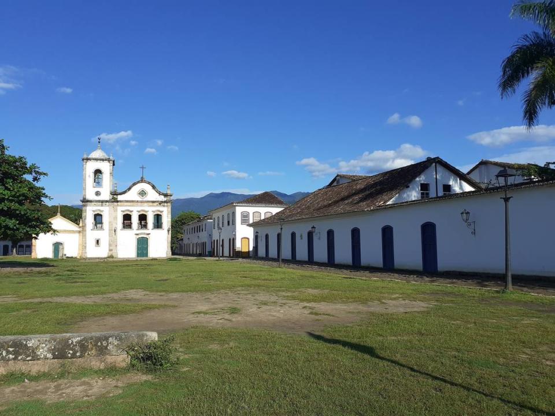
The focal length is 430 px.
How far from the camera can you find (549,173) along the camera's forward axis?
17188 mm

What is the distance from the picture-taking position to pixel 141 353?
4.79m

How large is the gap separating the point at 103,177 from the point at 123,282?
33.6 meters

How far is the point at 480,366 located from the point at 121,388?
12.4ft

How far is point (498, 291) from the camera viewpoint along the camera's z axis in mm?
11539

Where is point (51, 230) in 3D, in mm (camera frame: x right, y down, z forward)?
(-11340, 1144, 21484)

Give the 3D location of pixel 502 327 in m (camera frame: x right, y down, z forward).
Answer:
(3.56, 1.89, 6.78)

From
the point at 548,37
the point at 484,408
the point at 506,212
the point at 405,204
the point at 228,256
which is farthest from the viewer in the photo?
the point at 228,256

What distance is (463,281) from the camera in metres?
15.1

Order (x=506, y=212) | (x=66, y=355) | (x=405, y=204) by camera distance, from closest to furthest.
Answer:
(x=66, y=355) → (x=506, y=212) → (x=405, y=204)

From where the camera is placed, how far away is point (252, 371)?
4.54 meters

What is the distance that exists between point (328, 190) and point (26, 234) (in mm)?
21227

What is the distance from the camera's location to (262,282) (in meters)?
14.9

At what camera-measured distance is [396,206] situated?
21.0m

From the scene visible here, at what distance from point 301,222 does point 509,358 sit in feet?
86.7

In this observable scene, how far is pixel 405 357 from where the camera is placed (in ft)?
16.6

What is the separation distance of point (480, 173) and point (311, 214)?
1570cm

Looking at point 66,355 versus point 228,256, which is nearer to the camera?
point 66,355

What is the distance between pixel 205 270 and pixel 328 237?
917 cm

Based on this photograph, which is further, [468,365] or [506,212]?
[506,212]

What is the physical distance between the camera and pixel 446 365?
473cm

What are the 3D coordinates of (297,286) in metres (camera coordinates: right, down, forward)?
(0.63, 2.50, 13.57)

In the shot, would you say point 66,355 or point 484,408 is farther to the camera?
point 66,355
